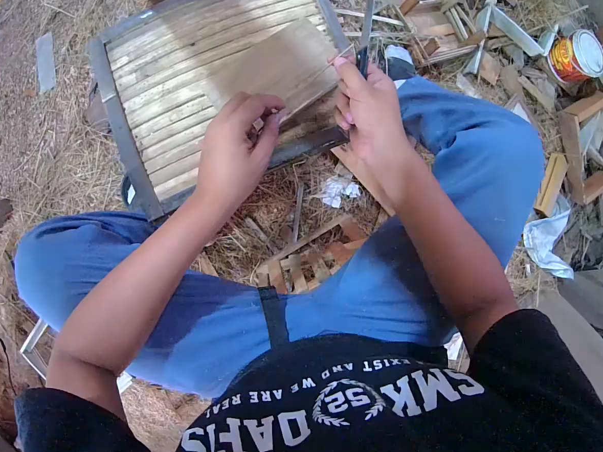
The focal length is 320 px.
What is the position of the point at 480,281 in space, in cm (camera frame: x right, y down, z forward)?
(22.5, 7.4, 34.8)

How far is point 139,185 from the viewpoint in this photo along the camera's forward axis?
0.426 meters

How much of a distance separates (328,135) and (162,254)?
1.039ft

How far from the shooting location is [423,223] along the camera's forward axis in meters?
0.356

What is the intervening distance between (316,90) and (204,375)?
415mm

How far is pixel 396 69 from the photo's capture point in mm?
746

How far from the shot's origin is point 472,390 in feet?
0.649

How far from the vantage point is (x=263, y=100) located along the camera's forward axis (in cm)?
32.6

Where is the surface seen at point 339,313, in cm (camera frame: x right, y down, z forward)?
(5.2, 12.2, 42.3)

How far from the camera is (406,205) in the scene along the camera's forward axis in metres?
0.356

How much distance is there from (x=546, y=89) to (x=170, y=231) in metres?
1.358

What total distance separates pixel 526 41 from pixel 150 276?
1.233m

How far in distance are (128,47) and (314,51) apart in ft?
0.996

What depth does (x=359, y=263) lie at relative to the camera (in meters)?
0.464

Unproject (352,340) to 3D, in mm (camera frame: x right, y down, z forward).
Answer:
(68, 155, 401)

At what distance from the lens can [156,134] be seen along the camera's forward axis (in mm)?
426

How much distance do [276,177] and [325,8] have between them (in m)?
0.446

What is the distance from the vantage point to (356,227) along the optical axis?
2.452 ft
